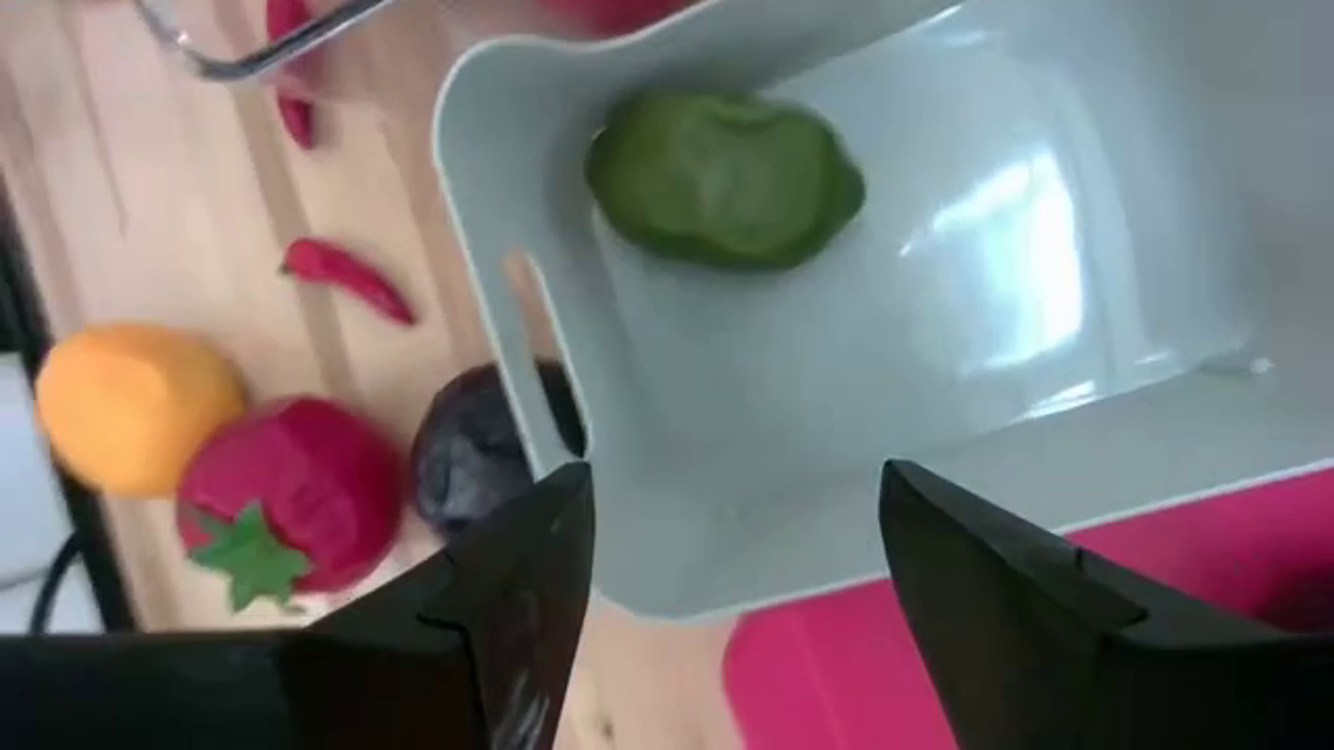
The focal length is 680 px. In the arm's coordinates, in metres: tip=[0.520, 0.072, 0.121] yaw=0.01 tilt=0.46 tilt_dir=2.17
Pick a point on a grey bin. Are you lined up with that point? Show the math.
Grey bin: at (1001, 271)
Going straight down, the gripper lands at: (804, 445)
Offset right in the image ≈ 0.058 m
Offset up in the image ≈ 0.052 m
Image right, in the arm's axes = (cos(yaw), sin(yaw)) = (cos(0.01), sin(0.01)) = (1.000, 0.010)
Image up, in the arm's axes = (-sin(yaw), cos(yaw)) = (-0.010, 1.000)
Move = offset right · image right + offset up · image up = 0.058 · (1.000, 0.010) + 0.052 · (-0.010, 1.000) = (0.057, 0.053) m
New position = tip + move = (0.520, 0.072) + (0.057, 0.053) = (0.577, 0.125) m
Length of the move = √(0.057² + 0.053²) = 0.078 m
Lined up (within 0.02 m)? 0.078 ≥ 0.02, so no
